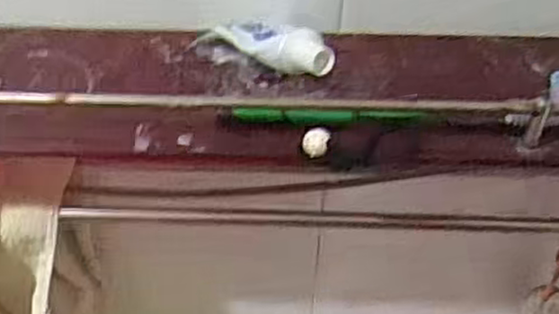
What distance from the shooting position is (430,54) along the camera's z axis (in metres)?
0.434

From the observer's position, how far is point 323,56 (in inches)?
15.35

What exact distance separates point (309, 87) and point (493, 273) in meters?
0.441

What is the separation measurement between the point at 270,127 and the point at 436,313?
504 mm

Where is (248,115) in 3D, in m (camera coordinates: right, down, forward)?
(-0.017, -0.022, 0.378)

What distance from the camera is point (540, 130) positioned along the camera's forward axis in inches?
14.45

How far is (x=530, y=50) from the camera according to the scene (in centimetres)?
43.7

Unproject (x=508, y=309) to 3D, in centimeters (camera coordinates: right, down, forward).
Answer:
(23.6, 15.7, 75.6)

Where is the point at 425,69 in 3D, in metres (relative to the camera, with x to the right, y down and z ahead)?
(0.084, -0.051, 0.420)

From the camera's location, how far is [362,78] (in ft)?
1.352

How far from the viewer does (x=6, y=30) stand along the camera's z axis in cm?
44.2

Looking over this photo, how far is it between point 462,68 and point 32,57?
0.252 m

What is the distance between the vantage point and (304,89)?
406mm

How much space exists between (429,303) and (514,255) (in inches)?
4.75

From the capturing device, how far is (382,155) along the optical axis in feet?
1.241

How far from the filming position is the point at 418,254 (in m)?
0.813

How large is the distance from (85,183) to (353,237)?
0.443m
